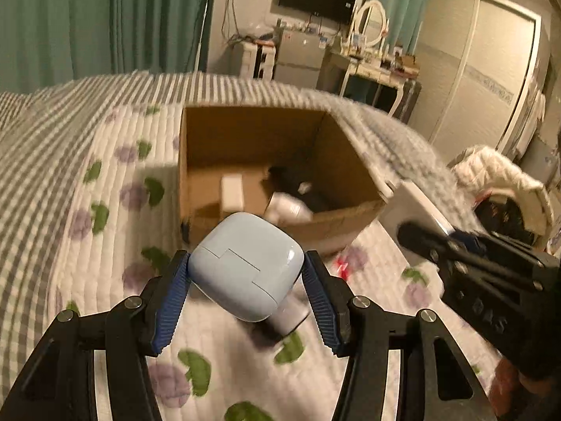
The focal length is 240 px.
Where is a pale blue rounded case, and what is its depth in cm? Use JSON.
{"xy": [245, 265], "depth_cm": 10.1}
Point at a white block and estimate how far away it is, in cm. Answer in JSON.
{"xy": [233, 192], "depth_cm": 28.7}
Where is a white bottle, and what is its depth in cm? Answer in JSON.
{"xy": [286, 208], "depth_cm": 29.1}
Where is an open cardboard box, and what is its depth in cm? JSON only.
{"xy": [334, 228], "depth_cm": 23.0}
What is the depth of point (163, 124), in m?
0.42
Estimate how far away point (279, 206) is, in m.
0.29
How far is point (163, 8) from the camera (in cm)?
158.6
